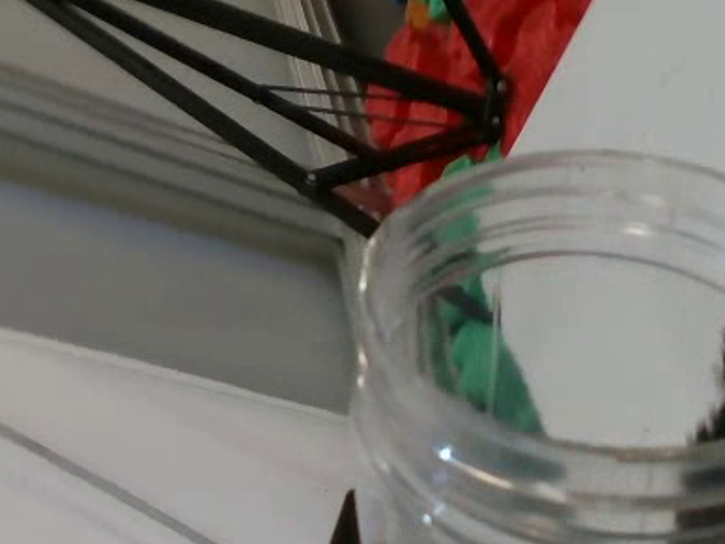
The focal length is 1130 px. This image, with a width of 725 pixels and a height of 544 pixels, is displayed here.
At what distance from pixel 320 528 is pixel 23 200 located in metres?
0.425

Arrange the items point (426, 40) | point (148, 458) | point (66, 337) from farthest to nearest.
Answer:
1. point (426, 40)
2. point (66, 337)
3. point (148, 458)

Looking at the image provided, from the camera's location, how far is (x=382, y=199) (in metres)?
1.156

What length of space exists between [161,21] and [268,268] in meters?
0.538

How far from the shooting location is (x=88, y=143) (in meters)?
1.066

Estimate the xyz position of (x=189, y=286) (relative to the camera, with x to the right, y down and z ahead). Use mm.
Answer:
(-158, 14, 1027)

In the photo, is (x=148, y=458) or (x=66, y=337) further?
(x=66, y=337)

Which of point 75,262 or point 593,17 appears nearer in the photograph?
point 593,17

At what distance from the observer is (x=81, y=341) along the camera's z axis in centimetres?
89.4

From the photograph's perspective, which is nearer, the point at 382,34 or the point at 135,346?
the point at 135,346

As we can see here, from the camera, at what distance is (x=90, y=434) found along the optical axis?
0.807 metres

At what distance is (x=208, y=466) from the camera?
0.834m

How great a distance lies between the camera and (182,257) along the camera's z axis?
106.2 cm

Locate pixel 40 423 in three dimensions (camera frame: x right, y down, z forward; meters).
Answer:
(-0.229, 0.108, 0.794)

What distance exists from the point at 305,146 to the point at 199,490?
1.870 ft

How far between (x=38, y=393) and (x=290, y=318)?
294mm

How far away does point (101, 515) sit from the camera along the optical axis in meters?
0.751

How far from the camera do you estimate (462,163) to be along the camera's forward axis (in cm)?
101.7

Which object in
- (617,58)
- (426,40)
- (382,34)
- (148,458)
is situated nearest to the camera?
(617,58)

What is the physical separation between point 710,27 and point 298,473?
1.451ft

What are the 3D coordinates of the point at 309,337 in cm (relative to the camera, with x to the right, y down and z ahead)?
(-4.9, 6.0, 104.0)

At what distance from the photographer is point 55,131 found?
1053mm

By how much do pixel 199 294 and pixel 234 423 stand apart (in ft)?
0.568
